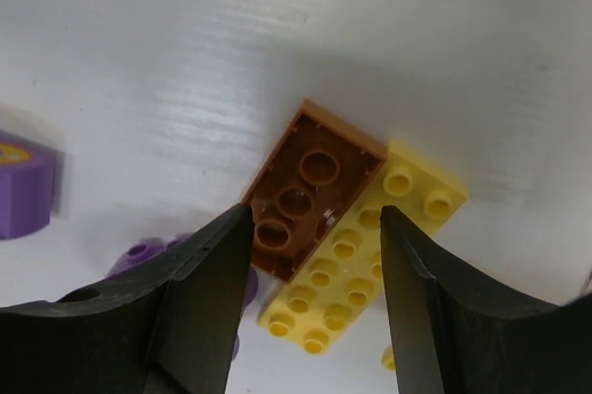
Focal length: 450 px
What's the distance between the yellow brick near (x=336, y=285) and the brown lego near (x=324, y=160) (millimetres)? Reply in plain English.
A straight line from the yellow brick near (x=336, y=285) to the brown lego near (x=324, y=160) would be 51 mm long.
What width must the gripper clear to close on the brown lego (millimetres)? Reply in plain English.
Edge to edge, the brown lego spans 31 mm.
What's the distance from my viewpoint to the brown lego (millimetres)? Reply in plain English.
The range from the camera to the brown lego is 148 mm.
